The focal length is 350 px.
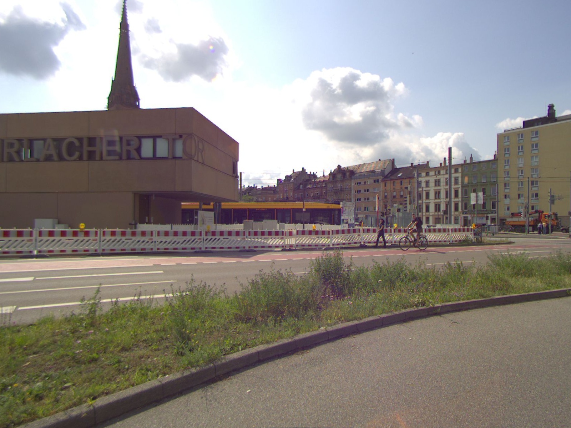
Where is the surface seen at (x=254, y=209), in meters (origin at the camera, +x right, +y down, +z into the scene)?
(-3.03, -0.41, 35.37)

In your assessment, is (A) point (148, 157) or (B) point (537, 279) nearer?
(B) point (537, 279)

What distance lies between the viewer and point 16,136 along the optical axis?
2222cm

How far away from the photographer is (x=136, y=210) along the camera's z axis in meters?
21.3

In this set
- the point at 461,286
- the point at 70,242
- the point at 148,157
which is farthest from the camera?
the point at 148,157

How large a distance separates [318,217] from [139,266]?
82.0ft

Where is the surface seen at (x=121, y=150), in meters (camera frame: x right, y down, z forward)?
(-9.56, -3.54, 20.97)

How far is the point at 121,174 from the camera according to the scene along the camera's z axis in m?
21.0

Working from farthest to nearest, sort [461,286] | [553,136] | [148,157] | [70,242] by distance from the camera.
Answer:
1. [553,136]
2. [148,157]
3. [70,242]
4. [461,286]

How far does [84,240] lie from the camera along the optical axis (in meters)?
19.6

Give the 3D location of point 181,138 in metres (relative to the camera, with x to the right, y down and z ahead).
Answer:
(-5.92, -4.16, 20.37)

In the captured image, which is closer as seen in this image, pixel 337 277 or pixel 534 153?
pixel 337 277

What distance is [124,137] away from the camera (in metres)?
21.1

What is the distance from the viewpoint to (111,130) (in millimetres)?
21091

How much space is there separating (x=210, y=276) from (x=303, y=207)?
19.9 metres

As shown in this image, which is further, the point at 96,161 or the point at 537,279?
the point at 96,161

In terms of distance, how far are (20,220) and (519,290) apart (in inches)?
1011

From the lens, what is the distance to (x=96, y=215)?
21179mm

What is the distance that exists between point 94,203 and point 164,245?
769 cm

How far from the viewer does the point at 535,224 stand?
5525 cm

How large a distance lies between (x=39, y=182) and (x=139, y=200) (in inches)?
234

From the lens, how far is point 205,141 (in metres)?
22.7

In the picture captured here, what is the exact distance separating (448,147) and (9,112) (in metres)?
30.1
